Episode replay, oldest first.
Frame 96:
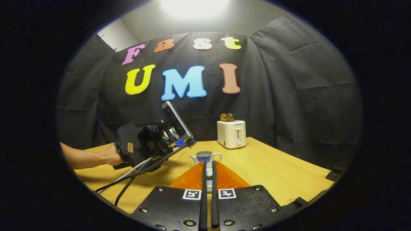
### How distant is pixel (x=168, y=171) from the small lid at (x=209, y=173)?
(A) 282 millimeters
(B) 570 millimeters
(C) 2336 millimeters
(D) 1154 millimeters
A

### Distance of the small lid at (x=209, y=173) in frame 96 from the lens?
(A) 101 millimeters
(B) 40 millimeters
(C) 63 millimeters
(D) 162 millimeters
A

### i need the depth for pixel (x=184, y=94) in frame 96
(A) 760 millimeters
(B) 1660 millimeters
A

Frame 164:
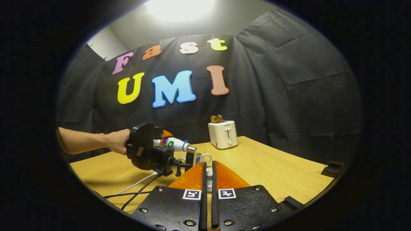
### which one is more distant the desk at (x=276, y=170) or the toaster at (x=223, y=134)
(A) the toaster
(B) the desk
A

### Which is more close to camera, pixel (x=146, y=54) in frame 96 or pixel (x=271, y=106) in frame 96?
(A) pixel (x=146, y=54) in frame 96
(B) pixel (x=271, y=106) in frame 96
B

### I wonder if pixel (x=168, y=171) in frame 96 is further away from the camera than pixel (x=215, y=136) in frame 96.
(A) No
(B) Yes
A

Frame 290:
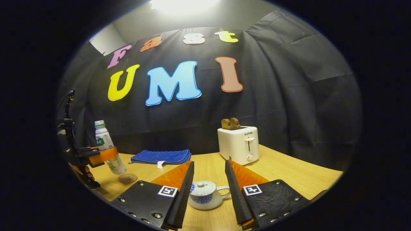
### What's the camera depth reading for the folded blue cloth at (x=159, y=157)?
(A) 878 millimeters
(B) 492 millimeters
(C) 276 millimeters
B

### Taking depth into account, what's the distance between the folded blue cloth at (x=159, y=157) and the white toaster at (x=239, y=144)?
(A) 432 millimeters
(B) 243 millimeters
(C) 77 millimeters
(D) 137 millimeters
A

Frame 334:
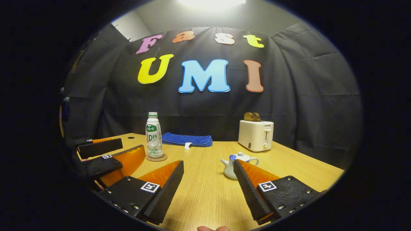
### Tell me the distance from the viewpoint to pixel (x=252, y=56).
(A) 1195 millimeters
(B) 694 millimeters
B

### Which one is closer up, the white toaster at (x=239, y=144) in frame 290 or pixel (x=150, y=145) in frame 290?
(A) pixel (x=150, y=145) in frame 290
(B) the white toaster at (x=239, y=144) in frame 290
B

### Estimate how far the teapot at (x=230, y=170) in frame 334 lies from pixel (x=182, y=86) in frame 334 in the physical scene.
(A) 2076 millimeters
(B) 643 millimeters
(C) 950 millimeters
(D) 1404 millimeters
B

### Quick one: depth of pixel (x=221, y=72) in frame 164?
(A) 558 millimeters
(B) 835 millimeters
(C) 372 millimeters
B

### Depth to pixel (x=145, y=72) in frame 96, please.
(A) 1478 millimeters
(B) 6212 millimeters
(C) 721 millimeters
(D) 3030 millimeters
C

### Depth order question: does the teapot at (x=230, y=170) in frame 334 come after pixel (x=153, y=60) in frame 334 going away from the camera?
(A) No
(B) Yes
A

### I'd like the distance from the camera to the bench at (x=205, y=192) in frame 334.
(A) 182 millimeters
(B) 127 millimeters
A

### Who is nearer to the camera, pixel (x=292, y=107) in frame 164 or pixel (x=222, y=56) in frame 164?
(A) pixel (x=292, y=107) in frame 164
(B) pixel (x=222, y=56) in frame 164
A

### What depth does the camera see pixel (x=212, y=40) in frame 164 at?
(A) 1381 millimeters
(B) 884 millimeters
B

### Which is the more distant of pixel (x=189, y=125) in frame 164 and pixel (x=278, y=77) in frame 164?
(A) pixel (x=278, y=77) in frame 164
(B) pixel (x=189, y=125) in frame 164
B

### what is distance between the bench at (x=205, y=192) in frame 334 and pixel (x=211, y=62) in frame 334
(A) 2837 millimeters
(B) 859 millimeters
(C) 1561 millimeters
B

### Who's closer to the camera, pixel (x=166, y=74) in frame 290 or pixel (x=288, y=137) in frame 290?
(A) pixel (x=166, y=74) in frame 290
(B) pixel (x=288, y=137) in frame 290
B

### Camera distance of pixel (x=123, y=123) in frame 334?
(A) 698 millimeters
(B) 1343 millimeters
A

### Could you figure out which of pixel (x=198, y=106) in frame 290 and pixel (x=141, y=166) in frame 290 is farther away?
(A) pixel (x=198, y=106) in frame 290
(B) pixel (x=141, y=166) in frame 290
A

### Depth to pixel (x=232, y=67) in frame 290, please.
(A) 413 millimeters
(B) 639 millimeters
B

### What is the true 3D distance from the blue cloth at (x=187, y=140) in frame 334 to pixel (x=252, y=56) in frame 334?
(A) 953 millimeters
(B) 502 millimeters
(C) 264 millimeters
A

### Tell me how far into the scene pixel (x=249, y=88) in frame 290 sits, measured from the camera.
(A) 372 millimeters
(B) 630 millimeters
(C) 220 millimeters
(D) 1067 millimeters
B

